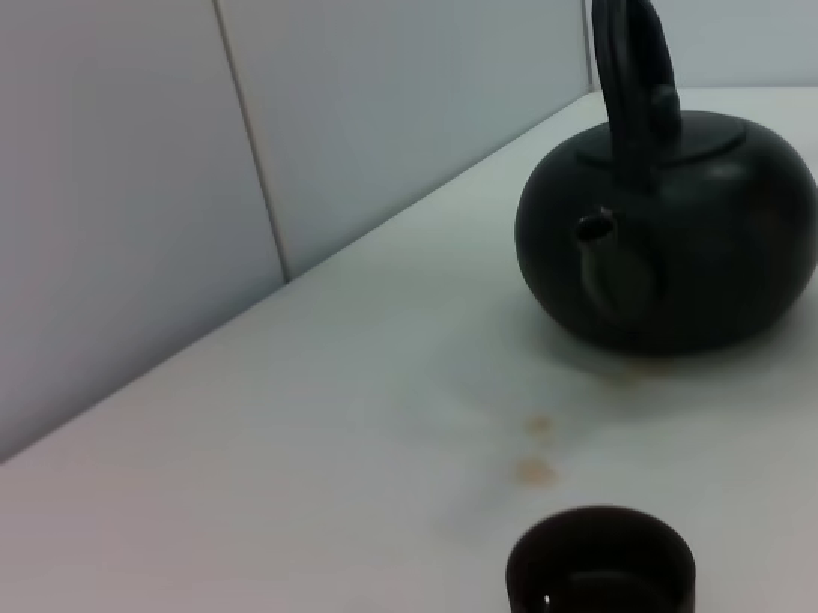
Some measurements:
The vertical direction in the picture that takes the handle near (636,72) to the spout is down.
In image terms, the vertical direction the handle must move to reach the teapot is down.
